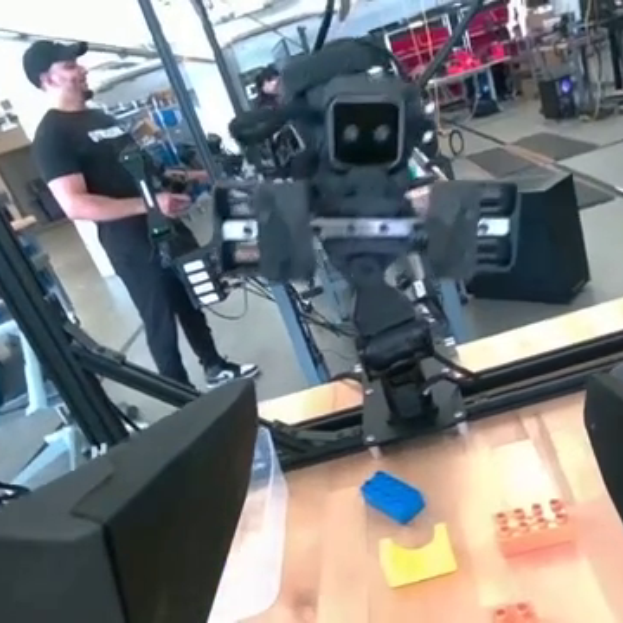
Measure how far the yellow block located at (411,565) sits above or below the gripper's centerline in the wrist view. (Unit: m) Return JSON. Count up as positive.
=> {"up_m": -0.338}
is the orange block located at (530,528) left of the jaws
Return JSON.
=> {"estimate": false}
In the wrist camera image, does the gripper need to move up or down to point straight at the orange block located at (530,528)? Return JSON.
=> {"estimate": "down"}
